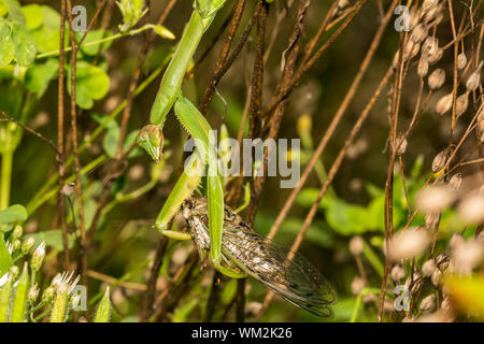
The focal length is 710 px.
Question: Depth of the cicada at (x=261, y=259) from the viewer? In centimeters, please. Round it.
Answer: 17 cm

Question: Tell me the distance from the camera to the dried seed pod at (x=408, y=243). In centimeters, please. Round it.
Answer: 15 cm

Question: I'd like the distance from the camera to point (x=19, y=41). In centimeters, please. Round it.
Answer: 17 cm

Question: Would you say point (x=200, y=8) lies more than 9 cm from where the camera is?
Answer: yes

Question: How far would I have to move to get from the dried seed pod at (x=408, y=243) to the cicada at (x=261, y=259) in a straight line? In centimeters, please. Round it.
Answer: 4 cm

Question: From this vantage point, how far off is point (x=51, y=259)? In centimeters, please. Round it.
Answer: 21 cm

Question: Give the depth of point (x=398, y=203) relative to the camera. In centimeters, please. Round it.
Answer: 21 cm

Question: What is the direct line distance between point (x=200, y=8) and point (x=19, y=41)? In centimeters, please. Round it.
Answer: 5 cm

